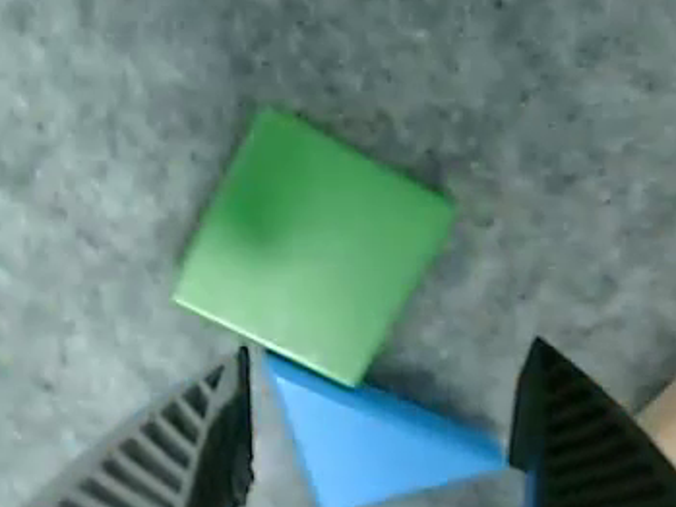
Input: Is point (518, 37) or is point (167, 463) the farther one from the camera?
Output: Point (518, 37)
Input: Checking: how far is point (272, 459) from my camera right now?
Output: 6.7 inches
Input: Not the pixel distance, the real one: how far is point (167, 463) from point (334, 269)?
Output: 2.2 inches
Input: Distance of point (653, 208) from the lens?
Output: 5.9 inches
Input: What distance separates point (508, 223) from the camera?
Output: 6.0 inches
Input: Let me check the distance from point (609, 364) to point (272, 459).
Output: 2.6 inches
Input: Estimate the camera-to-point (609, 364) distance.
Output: 6.4 inches
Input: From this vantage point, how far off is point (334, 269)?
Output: 5.9 inches
